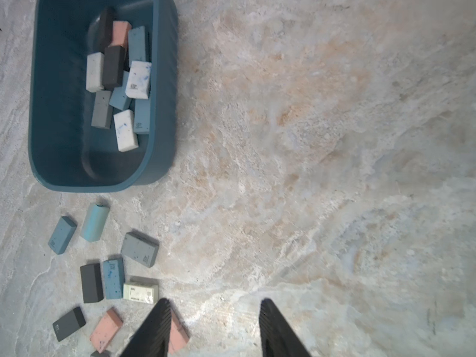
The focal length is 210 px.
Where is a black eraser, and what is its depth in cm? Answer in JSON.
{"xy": [71, 321], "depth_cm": 28.1}
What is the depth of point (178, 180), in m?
0.256
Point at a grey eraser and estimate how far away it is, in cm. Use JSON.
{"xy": [138, 249], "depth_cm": 25.6}
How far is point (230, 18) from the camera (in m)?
0.246
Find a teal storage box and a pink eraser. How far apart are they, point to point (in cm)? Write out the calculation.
Teal storage box: pixel (77, 161), depth ≈ 28.1 cm
Pink eraser: pixel (109, 325), depth ≈ 26.4 cm
Offset in the image plane ≈ 19.9 cm
Depth offset = 28.1 − 26.4 = 1.7 cm
Total distance = √(offset in the image plane² + depth offset²) = √(19.9² + 1.7²) = 20.0 cm
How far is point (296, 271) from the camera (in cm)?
21.3
